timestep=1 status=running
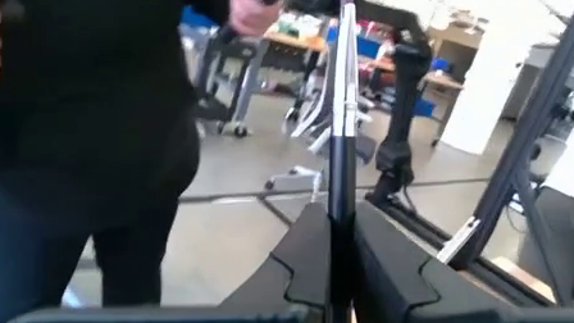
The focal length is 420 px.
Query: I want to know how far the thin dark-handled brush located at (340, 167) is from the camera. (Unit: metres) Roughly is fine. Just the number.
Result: 0.1
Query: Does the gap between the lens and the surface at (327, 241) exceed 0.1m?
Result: nope
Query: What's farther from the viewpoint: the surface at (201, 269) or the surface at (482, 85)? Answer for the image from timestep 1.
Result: surface at (482, 85)
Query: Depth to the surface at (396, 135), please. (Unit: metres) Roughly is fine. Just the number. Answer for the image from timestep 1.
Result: 0.9
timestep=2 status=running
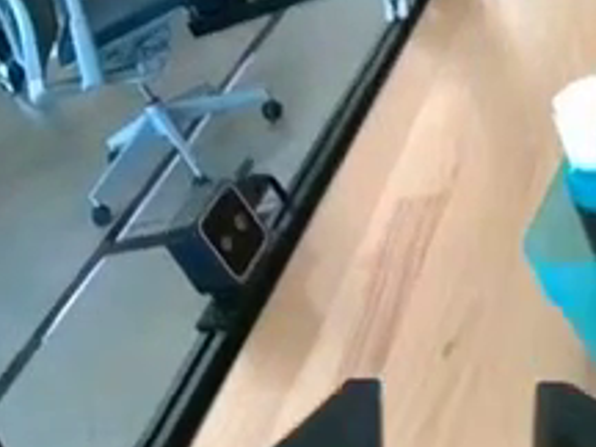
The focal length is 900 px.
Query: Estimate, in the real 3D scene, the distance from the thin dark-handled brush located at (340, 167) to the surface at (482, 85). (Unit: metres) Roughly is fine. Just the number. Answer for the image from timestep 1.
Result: 5.8
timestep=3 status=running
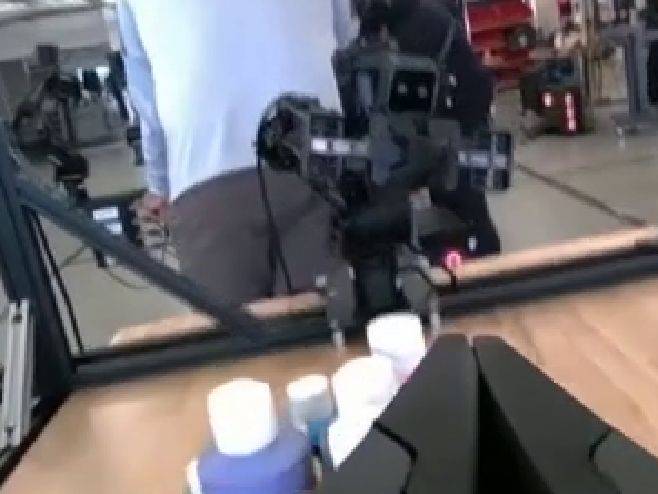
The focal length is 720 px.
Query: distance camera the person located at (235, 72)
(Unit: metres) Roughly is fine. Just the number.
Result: 1.5
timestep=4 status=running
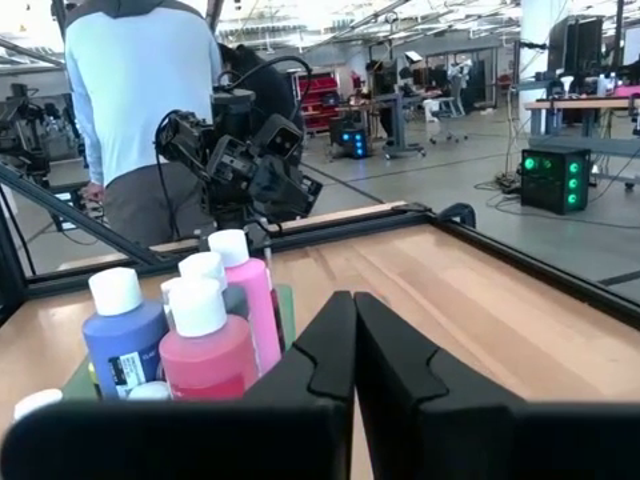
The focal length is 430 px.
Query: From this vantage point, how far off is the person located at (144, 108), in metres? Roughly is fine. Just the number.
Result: 1.4
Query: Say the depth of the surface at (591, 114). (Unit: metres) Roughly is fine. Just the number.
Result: 3.4
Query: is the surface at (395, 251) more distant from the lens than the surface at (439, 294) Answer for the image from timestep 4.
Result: yep
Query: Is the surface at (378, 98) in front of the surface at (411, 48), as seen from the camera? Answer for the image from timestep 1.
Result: nope
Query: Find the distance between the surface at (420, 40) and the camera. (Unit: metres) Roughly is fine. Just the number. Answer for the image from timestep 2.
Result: 0.7
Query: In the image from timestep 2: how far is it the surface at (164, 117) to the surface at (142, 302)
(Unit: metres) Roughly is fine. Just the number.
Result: 0.8
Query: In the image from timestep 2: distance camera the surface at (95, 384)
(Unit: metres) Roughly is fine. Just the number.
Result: 2.1
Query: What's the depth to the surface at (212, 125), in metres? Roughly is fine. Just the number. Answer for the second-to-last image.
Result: 1.5
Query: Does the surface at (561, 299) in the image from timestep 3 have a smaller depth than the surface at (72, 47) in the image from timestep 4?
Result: yep
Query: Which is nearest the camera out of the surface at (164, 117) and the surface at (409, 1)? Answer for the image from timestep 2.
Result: surface at (409, 1)
